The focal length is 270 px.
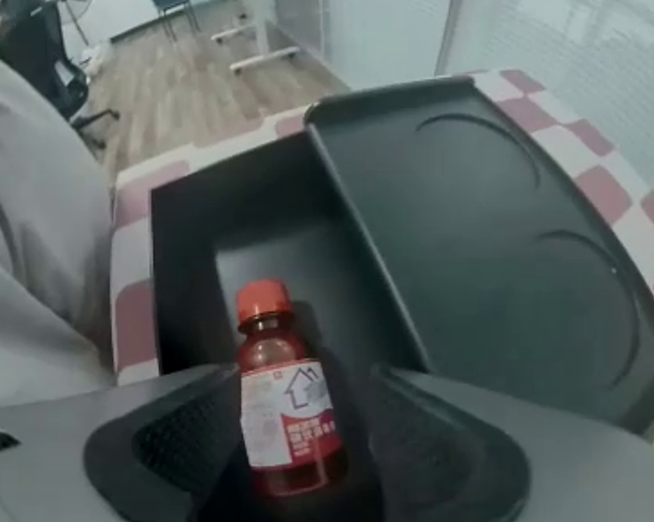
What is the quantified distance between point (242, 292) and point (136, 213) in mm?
161

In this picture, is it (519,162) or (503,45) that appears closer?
(519,162)

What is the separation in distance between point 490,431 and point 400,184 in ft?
0.431

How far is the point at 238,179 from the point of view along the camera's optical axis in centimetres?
18.5

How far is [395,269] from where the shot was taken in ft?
0.445

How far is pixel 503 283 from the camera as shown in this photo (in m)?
0.135

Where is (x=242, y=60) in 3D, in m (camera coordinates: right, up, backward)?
(-0.618, 1.493, -1.646)

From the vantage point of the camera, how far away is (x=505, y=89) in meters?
0.309

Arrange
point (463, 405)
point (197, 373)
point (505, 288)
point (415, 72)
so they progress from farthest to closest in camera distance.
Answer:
point (415, 72) > point (505, 288) > point (197, 373) > point (463, 405)

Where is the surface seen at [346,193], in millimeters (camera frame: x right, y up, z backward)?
(11, 37, -147)

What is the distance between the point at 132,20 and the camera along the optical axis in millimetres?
2191

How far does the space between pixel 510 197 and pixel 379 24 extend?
1.372 metres

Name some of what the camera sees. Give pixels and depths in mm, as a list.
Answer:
- open black box [209, 220]: 200 mm

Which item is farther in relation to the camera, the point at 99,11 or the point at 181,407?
the point at 99,11

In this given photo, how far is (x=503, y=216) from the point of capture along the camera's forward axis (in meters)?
0.150

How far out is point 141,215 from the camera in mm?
227

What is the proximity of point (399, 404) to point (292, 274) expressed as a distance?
0.134m

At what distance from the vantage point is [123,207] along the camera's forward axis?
0.231 meters
